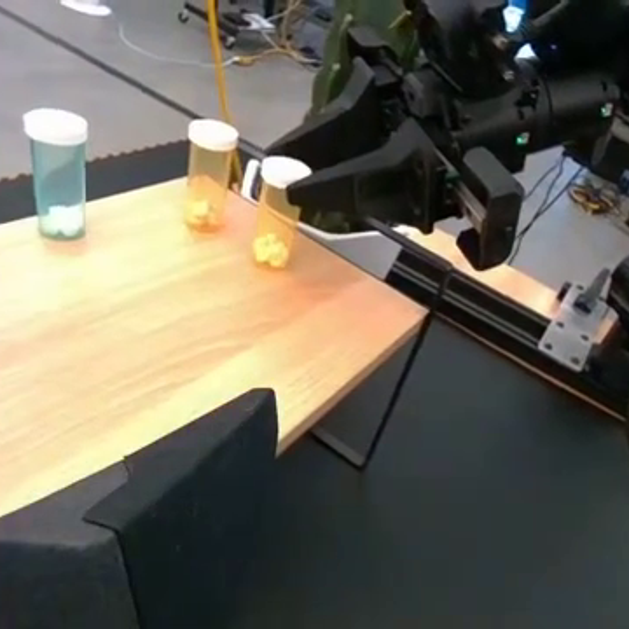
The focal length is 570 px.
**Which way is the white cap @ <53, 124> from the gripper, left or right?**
Left.

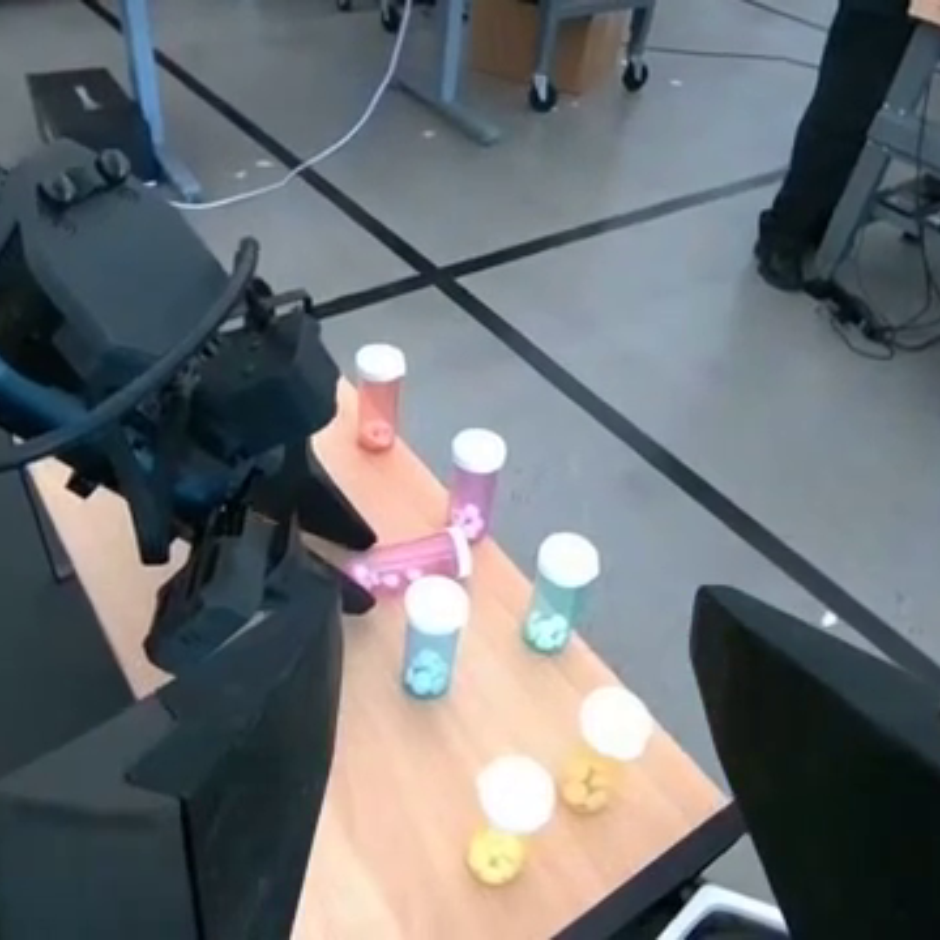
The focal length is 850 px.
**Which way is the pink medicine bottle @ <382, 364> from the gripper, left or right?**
Left.

